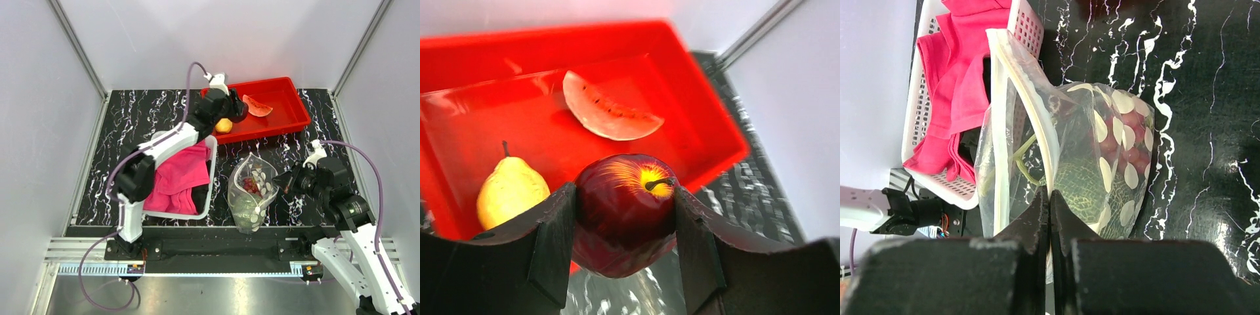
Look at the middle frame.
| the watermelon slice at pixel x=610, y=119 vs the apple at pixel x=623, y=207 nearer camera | the apple |
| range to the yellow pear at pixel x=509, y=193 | 24 cm |
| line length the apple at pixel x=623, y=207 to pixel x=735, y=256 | 7 cm |
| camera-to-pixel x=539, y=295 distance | 8 cm |
